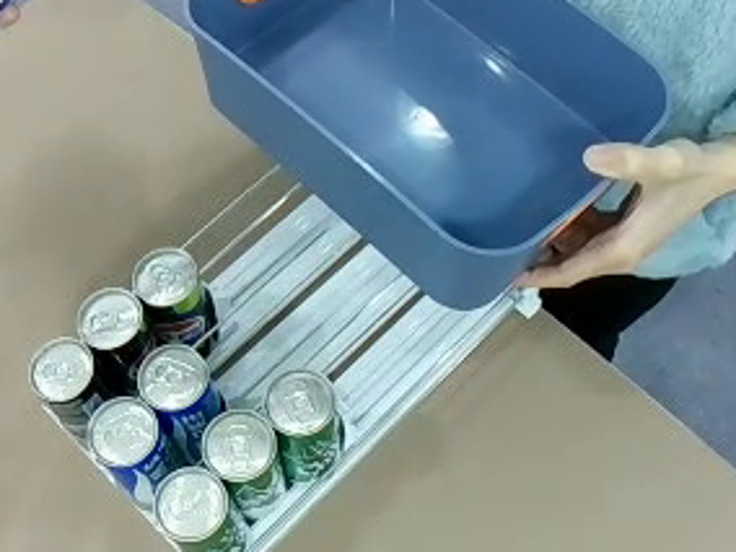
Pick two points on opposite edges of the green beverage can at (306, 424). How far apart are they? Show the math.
Physical size ≈ 4.5 cm
Edge pixels: (275, 432), (338, 417)
Size in the image = √((338 - 275)² + (432 - 417)²) = 65 px
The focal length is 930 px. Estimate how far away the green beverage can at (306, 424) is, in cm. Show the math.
Depth = focal length × physical size / size in the image = 930 × 4.5 / 65 = 64.4 cm
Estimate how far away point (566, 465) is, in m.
0.780
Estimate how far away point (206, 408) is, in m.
0.673
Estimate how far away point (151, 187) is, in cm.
87.6
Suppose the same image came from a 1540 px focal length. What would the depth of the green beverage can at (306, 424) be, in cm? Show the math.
Depth = focal length × physical size / size in the image = 1540 × 4.5 / 65 = 106.6 cm
